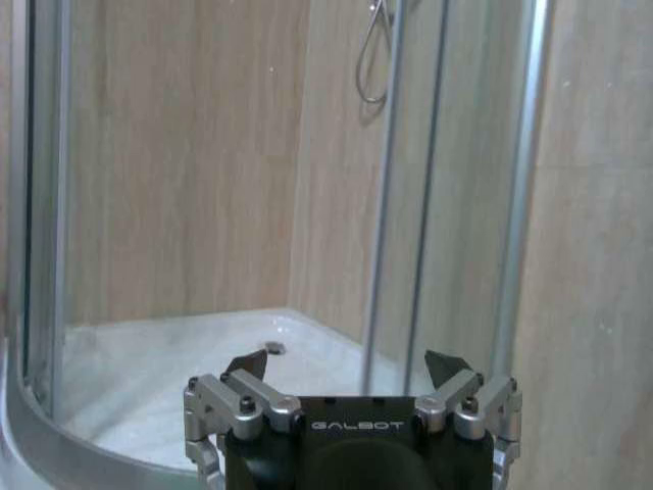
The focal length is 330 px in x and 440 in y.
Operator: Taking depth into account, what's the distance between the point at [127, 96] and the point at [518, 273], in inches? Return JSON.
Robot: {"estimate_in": 34.1}
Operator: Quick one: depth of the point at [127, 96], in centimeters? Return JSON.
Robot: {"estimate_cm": 75.3}
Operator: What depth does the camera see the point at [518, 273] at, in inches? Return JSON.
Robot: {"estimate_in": 22.0}
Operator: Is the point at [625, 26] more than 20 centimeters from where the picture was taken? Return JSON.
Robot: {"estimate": true}
